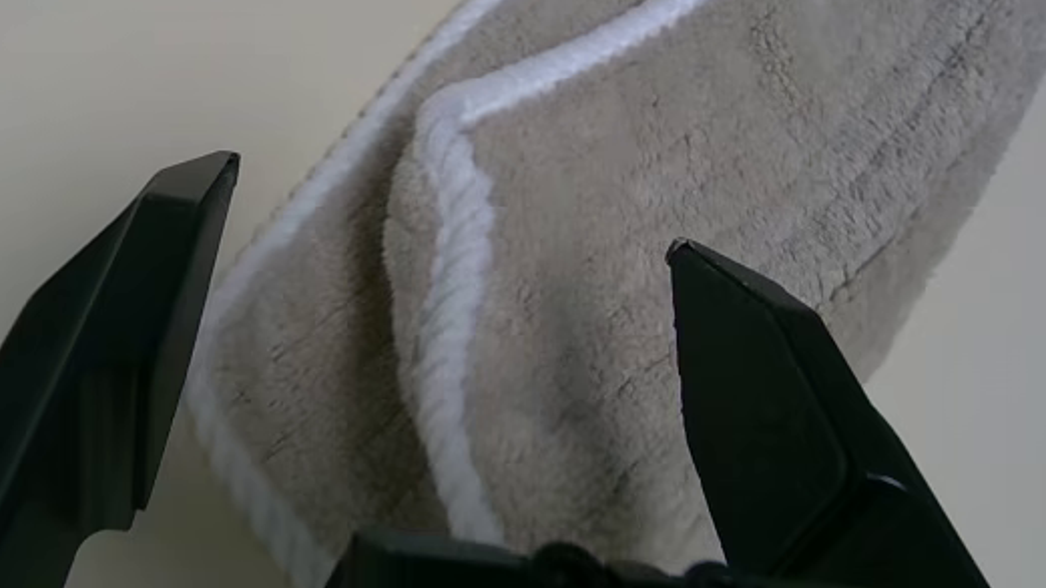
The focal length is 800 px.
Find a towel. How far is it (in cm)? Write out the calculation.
Pixel: (761, 43)
Endpoints: (460, 9), (913, 296)
Span in pixels = √((913 - 460)² + (296 - 9)²) = 536 px
Physical span ≈ 13.2 cm
Distance = focal length × physical span / span in pixels = 800 × 13.2 / 536 = 19.7 cm
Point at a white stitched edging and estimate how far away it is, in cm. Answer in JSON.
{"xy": [444, 153], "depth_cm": 17.6}
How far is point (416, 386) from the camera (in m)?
0.161
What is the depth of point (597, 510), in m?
0.161
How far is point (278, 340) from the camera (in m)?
0.166
